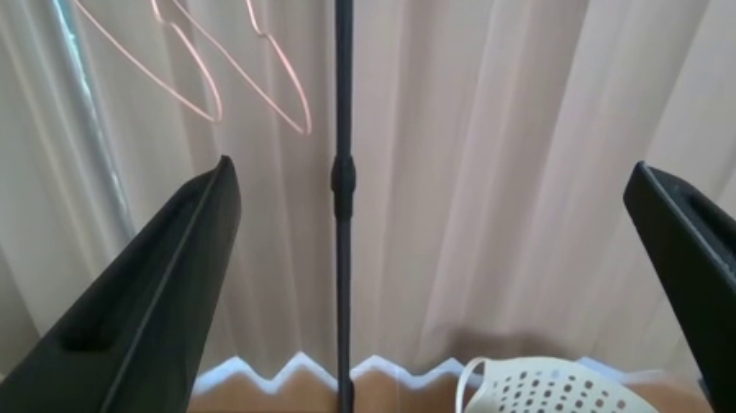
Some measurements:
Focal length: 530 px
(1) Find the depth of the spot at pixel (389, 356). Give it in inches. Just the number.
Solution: 55.2
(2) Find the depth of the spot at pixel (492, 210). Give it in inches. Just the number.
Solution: 42.0
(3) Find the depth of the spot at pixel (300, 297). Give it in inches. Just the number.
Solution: 49.8
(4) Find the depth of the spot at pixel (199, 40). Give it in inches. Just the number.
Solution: 31.1
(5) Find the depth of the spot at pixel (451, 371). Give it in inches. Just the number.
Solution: 55.9
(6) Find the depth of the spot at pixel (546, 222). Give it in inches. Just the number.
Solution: 40.8
